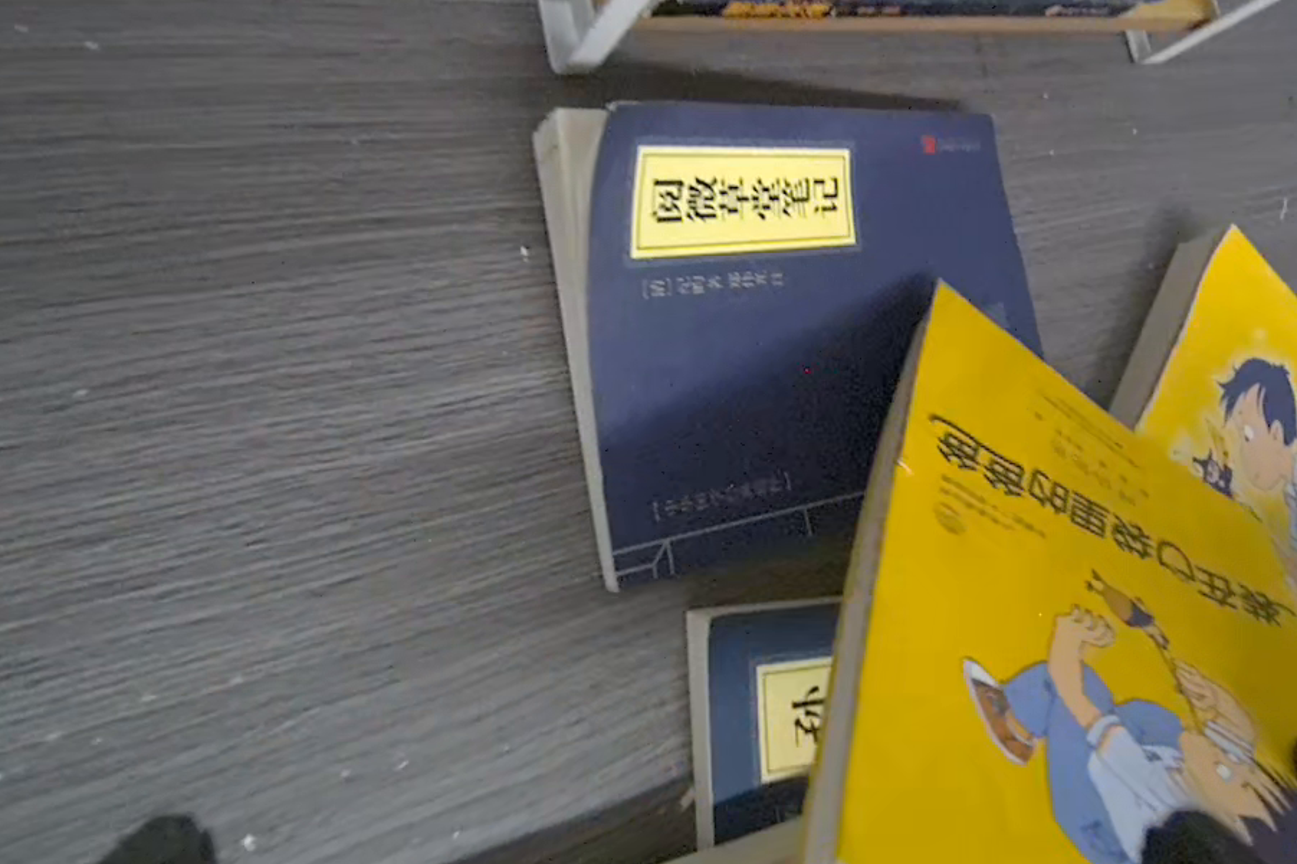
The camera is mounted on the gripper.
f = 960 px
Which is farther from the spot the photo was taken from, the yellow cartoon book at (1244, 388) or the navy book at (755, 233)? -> The yellow cartoon book is deeper.
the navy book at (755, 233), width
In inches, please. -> Maybe 5.0in.
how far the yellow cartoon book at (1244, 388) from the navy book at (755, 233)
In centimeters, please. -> approx 23.4cm
